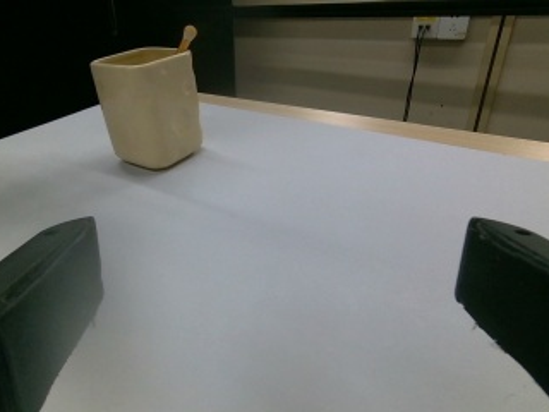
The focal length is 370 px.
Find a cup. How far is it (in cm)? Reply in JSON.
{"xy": [144, 84], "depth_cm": 34.7}
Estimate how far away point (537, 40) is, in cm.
114.7
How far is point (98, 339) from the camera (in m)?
0.219
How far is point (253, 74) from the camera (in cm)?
176.0
